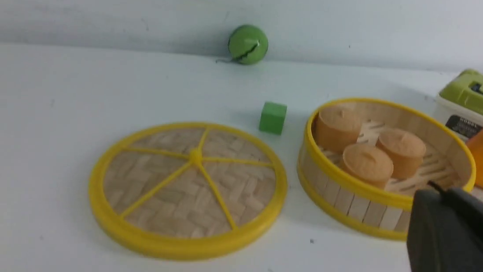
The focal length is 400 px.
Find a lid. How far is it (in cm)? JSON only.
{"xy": [188, 187], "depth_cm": 42.4}
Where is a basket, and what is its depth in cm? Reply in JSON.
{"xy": [370, 208], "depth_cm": 43.4}
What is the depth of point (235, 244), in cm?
39.6
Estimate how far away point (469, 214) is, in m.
0.099
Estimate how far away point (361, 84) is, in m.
0.782
